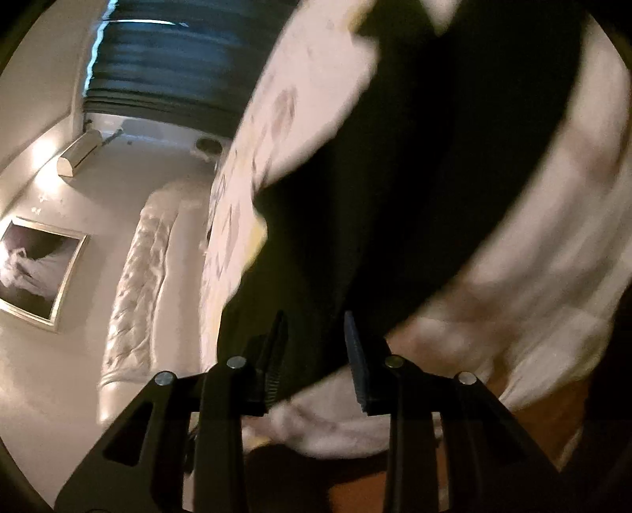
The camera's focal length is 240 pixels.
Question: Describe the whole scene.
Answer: The view is tilted, with a black gripper's two fingers at the bottom and dark cloth lying over light, patterned fabric. Behind it are a tufted, pale headboard, a framed picture and a lit wall lamp on a light wall. A dark shade or curtain covers what looks like a window at the top.

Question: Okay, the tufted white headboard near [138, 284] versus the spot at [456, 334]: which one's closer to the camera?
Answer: The spot at [456, 334].

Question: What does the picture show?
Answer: A black two-fingered gripper is in front of dark cloth and pale, patterned fabric in what looks like a bedroom, seen at a tilt.

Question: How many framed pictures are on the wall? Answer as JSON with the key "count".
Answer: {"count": 1}

